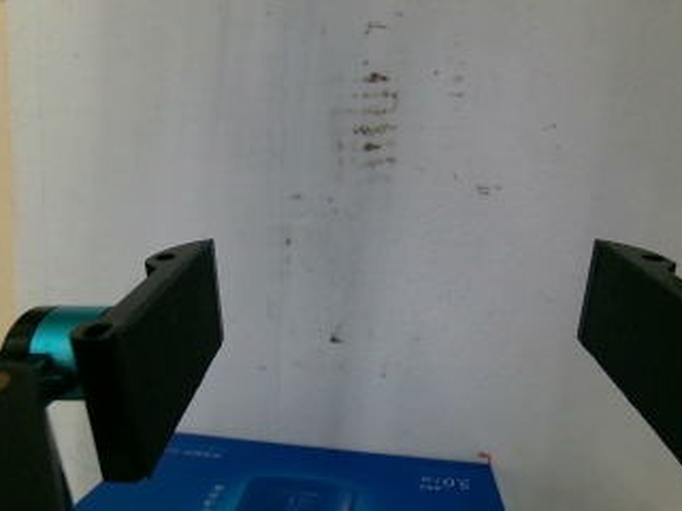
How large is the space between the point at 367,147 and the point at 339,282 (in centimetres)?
9.4

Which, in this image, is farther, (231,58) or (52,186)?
(52,186)

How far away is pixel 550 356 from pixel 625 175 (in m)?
0.130

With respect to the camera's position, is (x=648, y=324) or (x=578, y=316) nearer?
(x=648, y=324)

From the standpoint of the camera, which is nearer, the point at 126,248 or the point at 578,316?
the point at 578,316

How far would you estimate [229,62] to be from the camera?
0.319m

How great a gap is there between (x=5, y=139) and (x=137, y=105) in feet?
0.405

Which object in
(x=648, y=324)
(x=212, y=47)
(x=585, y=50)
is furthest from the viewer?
(x=212, y=47)

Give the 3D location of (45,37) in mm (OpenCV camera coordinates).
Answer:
(-211, -156, 334)

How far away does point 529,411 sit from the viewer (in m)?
0.313

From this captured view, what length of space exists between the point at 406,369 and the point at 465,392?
0.044 metres

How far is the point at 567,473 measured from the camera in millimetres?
313

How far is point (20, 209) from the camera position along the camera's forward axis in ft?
1.148

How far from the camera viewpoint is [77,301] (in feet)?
1.150

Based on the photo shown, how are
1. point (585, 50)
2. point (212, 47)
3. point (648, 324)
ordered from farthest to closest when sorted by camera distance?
point (212, 47), point (585, 50), point (648, 324)

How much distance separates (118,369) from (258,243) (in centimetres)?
26.1

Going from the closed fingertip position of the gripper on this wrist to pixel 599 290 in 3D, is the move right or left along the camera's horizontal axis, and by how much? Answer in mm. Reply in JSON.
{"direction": "right", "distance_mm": 47}

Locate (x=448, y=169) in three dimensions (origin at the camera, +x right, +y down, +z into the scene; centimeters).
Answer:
(7.2, -5.8, 30.6)

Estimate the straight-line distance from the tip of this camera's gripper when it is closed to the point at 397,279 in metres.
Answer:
0.206

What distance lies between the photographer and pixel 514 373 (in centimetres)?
31.2

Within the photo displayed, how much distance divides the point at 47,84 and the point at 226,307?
0.207 m

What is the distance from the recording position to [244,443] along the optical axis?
33.5cm

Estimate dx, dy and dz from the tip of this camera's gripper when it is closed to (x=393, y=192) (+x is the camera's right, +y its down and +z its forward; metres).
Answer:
(0.021, -0.049, 0.200)

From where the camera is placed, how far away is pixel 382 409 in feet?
1.068

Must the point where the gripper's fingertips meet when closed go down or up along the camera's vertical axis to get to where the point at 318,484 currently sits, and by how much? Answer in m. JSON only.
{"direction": "down", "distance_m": 0.139}

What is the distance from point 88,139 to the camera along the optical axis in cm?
33.7

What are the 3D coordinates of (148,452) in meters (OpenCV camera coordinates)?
(-0.031, 0.032, 0.075)
